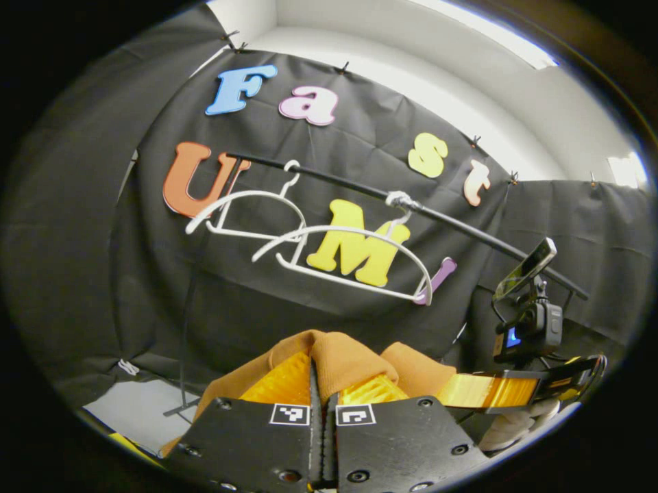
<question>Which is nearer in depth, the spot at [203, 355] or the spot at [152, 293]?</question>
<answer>The spot at [152, 293] is nearer the lens.</answer>
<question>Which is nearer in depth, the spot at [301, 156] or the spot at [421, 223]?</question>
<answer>The spot at [301, 156] is nearer the lens.</answer>
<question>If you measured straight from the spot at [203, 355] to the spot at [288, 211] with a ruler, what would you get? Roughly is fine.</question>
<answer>Somewhere around 86 centimeters.</answer>
